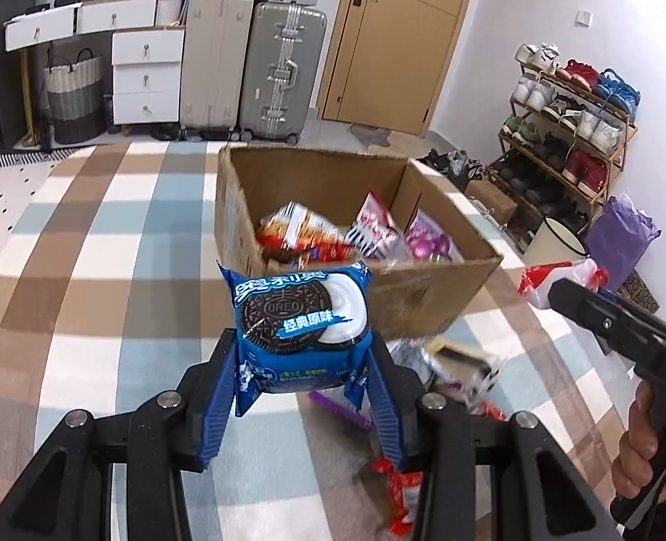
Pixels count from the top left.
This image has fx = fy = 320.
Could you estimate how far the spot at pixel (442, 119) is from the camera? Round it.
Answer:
280 centimetres
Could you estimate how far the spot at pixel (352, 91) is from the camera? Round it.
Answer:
245 centimetres
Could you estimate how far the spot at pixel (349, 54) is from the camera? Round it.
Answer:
219 centimetres
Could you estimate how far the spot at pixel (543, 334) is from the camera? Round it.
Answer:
43 centimetres
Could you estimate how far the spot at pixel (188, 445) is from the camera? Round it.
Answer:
6 centimetres
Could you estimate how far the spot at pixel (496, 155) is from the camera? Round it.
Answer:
225 centimetres
